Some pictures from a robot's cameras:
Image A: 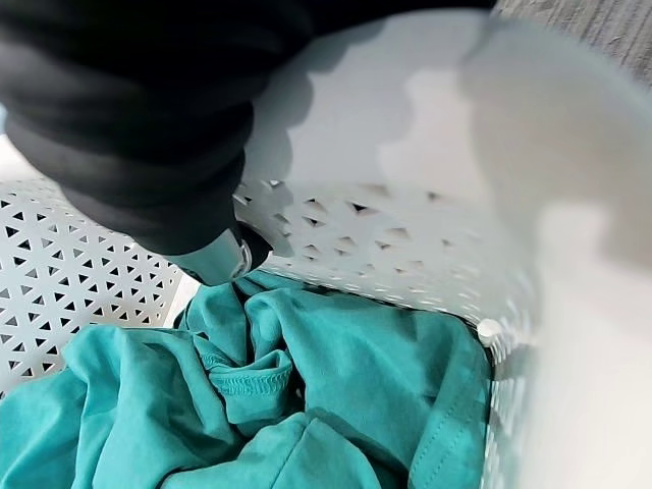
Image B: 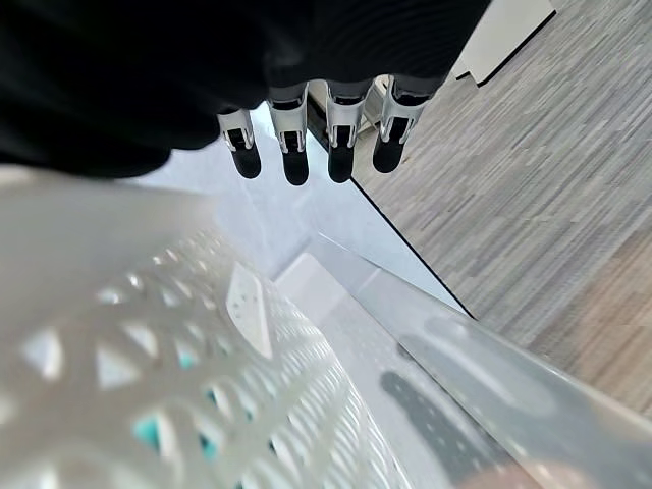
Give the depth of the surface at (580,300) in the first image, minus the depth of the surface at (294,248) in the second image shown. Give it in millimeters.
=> -494 mm
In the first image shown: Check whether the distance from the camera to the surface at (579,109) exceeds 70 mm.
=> nope
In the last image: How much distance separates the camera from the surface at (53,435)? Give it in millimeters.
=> 98 mm
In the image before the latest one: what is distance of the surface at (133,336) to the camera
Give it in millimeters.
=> 157 mm
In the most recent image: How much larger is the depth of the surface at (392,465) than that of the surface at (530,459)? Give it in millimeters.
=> 42 mm
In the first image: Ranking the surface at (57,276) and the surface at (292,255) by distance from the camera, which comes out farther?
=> the surface at (57,276)
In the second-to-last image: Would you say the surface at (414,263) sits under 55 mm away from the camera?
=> nope
